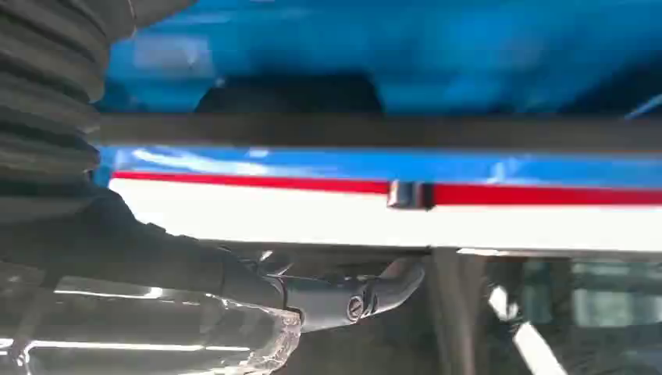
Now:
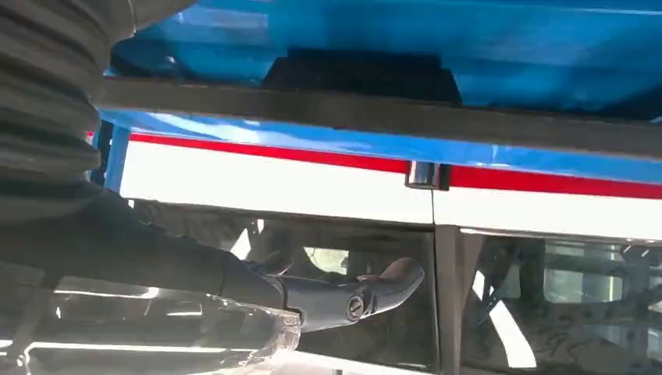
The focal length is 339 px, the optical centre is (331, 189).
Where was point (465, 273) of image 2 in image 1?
[470, 296]
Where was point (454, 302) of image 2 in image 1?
[462, 327]
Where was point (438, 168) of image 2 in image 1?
[419, 187]
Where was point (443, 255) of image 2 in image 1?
[444, 278]
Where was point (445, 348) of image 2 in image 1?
out of view
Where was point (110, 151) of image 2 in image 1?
hidden
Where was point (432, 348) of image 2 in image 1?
out of view
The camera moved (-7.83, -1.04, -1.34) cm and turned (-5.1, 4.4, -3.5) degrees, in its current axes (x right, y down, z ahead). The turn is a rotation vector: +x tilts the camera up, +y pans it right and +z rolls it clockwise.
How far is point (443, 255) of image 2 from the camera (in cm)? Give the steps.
In image 1: (444, 278)
Lens distortion: small
With the camera's turn undone = (444, 278) rotated by (5.1, -4.4, 3.5) degrees = (409, 251)
Shift in x = 409 - 443 = -34 px
Pixels from centre = 409 - 331 = 78 px
Depth = (focal length · move right - pixels from centre · move ahead) / shift = (339 · (-7.83) - 78 · (-1.34)) / (-34) = (-2654.37 - (-104.52)) / (-34) = -2549.85 / (-34) = 75.0 cm
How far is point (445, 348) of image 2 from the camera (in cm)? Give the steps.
In image 1: out of view, so can't triangulate
Depth ≈ 76.4 cm
